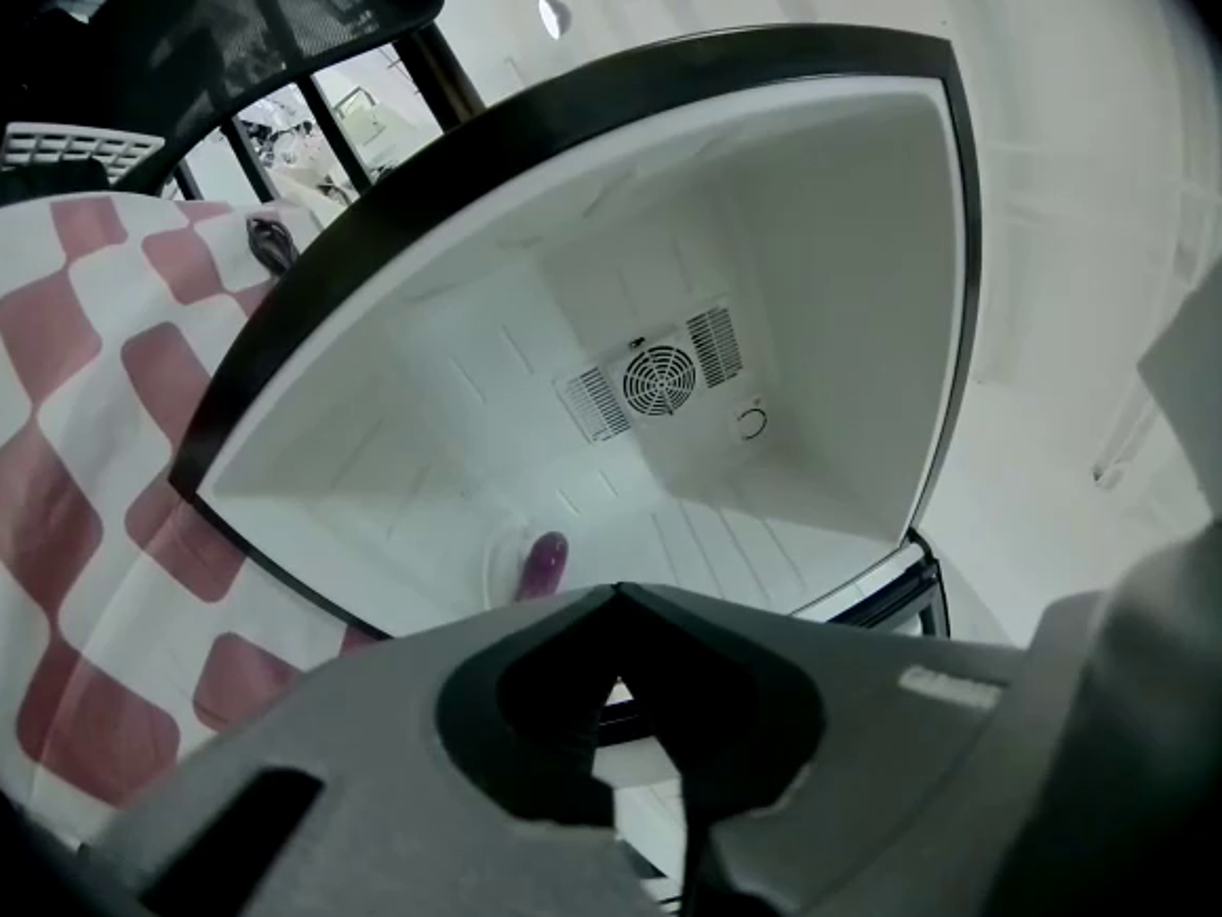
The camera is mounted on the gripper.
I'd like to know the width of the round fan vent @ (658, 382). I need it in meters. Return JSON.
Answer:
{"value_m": 0.087}
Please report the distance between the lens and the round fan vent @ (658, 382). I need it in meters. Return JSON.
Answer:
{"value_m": 0.357}
